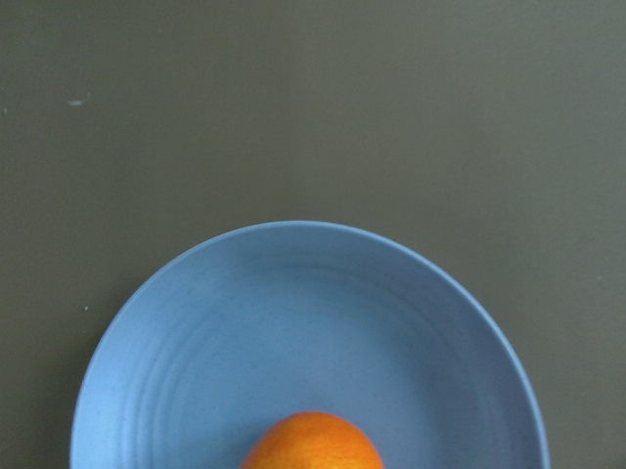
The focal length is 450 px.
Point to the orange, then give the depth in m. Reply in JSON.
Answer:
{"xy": [311, 445], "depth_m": 0.202}

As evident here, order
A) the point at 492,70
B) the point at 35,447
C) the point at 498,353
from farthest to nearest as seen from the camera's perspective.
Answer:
1. the point at 35,447
2. the point at 492,70
3. the point at 498,353

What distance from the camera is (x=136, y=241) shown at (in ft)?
0.90

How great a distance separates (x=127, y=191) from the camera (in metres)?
0.28

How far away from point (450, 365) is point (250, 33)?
0.22 metres

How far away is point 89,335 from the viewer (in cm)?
27.3

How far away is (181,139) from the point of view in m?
0.28

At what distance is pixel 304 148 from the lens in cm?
26.0

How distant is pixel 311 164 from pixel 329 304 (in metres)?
0.08

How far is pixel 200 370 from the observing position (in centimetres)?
25.2

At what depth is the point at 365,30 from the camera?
0.855 feet

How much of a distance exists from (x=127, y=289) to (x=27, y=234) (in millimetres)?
81

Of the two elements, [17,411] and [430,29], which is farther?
[17,411]

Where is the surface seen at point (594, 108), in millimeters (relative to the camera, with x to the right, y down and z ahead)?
(145, -64, 233)

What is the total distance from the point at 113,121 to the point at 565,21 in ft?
0.88

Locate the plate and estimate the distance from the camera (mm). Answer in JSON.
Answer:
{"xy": [294, 323], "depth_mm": 246}

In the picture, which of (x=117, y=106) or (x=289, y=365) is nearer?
(x=289, y=365)

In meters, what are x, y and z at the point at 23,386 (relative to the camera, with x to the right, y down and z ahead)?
(-0.179, 0.095, 0.278)

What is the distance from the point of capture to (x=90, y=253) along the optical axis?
279 mm
